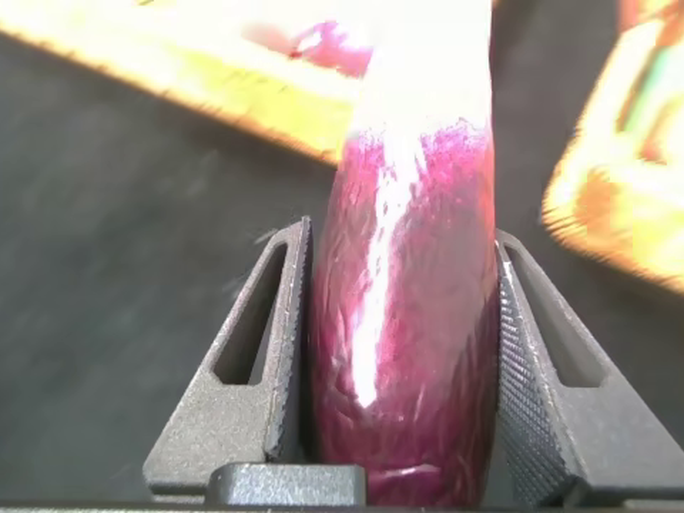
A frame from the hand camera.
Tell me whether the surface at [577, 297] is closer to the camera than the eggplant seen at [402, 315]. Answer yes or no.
No
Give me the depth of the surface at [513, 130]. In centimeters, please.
28.7
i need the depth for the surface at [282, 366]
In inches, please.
3.4
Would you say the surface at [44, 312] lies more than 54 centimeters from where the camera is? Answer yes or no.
No
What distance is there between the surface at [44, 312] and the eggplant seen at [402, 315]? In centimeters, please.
26.9
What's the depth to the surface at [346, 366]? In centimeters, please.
9.1
